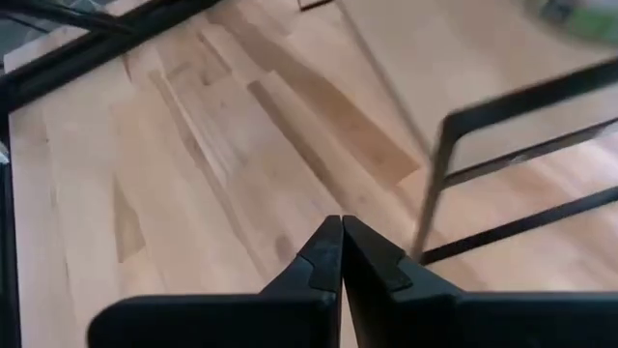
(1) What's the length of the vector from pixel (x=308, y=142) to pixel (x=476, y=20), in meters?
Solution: 0.271 meters
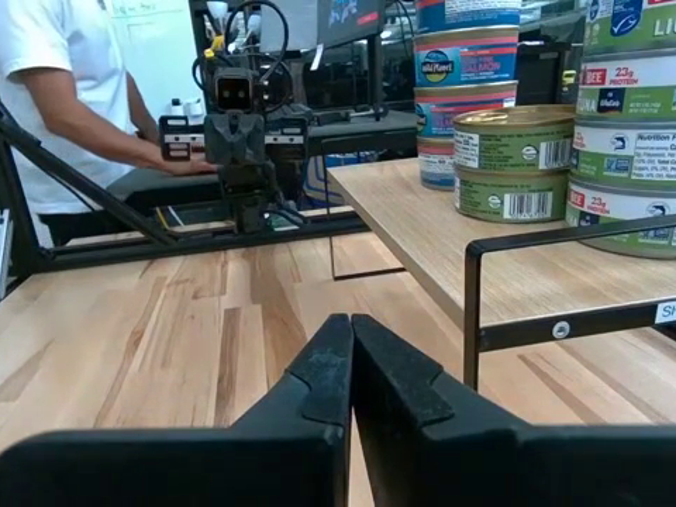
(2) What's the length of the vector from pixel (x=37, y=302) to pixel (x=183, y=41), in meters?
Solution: 3.114 meters
